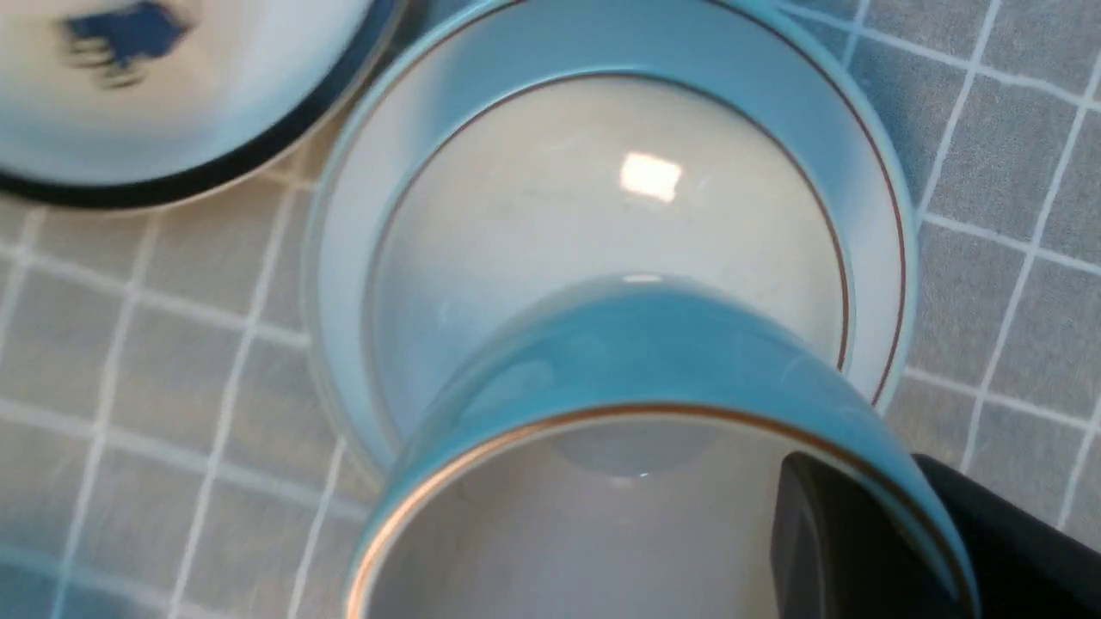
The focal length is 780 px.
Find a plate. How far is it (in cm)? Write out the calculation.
Pixel: (460, 226)
Edge pixels: (306, 253), (901, 178)
Apparent size = √((901 - 306)² + (253 - 178)²) = 600 px
Physical size ≈ 17.7 cm
Distance from the camera = focal length · physical size / apparent size = 780 · 17.7 / 600 = 23.0 cm
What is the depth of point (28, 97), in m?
0.238
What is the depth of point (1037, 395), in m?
0.250
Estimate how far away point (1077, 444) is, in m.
0.252
